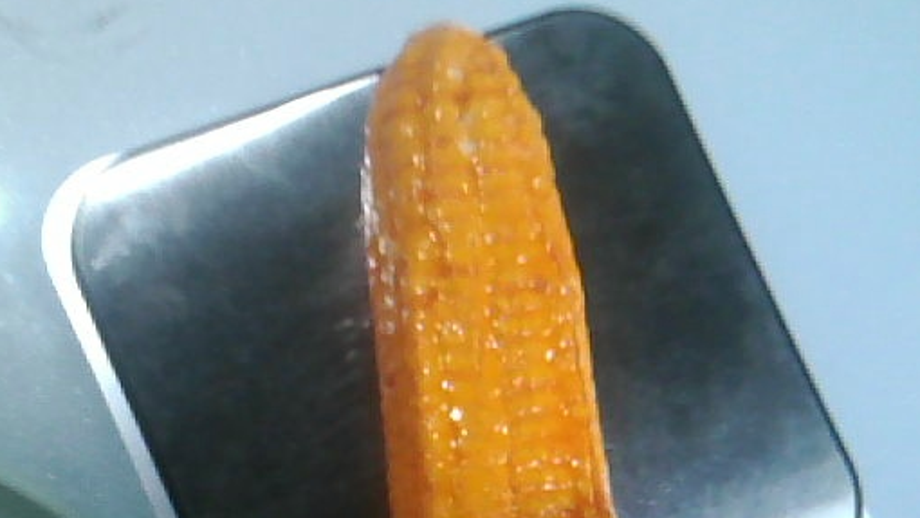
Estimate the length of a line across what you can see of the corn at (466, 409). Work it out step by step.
True span ~ 3.8 cm
Endpoints: (381, 419), (594, 395)
Span in pixels = sqrt((594 - 381)**2 + (419 - 395)**2) = 214 px
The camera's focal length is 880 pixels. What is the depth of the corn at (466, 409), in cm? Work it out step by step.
Distance from the camera = focal length * true span / span in pixels = 880 * 3.8 / 214 = 15.6 cm
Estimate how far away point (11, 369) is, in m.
0.204
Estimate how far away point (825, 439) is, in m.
0.201
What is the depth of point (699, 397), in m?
0.196
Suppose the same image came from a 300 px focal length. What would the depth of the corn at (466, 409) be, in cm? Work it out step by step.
Distance from the camera = focal length * true span / span in pixels = 300 * 3.8 / 214 = 5.3 cm
